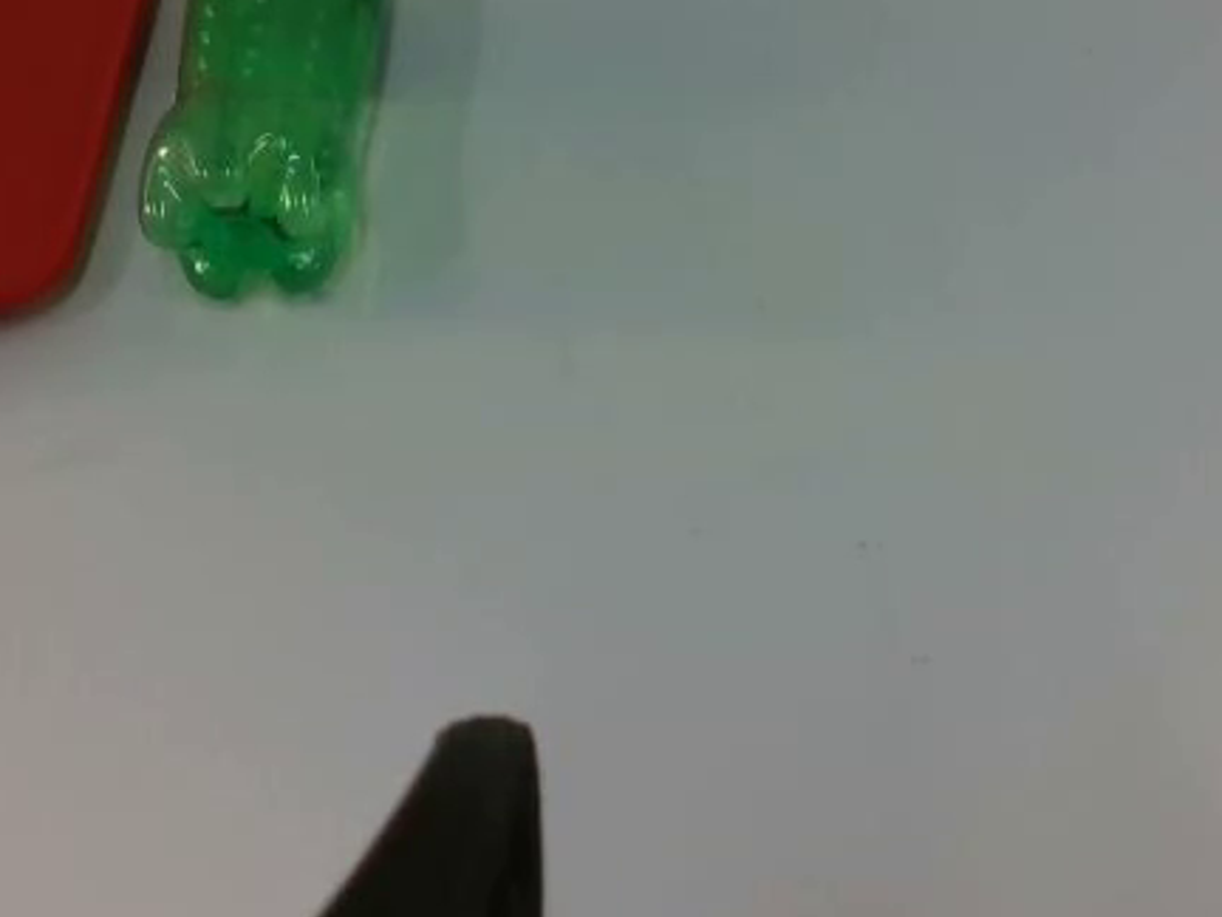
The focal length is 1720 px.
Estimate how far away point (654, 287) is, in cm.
51.3
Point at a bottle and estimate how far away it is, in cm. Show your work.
Location: (250, 193)
Endpoints: (187, 13), (381, 38)
Span in the image = sqrt((381 - 187)^2 + (38 - 13)^2) = 196 px
True span ≈ 5.9 cm
Distance from the camera = focal length * true span / span in the image = 1720 * 5.9 / 196 = 51.8 cm
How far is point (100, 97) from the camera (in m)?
0.562
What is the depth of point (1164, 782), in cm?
40.6
